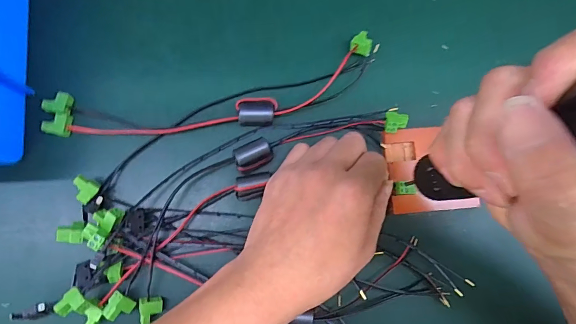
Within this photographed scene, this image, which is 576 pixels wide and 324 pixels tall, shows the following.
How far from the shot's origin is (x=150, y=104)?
314mm

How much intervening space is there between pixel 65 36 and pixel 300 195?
244mm

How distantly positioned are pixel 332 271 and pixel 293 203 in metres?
0.052

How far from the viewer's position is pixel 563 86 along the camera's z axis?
134 millimetres

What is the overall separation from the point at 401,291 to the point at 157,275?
0.655ft

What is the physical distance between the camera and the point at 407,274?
0.310 metres

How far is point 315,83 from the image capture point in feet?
1.067

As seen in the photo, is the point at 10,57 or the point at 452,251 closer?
the point at 10,57

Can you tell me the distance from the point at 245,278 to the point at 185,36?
21.5cm

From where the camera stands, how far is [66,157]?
30.0 centimetres

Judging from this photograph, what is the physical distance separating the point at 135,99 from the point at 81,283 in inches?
5.88

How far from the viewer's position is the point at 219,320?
0.748 feet

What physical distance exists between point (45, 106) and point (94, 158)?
54 millimetres

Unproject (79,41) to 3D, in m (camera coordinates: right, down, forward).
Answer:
(-0.177, -0.103, 0.317)

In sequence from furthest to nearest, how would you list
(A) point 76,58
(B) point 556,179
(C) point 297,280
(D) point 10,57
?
1. (A) point 76,58
2. (D) point 10,57
3. (C) point 297,280
4. (B) point 556,179

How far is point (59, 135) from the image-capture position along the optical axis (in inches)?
11.70

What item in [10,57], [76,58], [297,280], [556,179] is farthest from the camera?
[76,58]

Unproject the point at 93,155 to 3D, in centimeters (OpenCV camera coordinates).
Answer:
(-15.9, -0.5, 30.4)

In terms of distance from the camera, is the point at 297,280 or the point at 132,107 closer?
the point at 297,280

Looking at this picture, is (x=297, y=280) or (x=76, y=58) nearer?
(x=297, y=280)

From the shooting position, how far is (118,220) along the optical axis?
0.282 meters

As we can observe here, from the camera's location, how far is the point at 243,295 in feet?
0.768

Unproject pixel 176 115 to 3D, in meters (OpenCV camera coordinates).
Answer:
(-0.094, -0.039, 0.313)
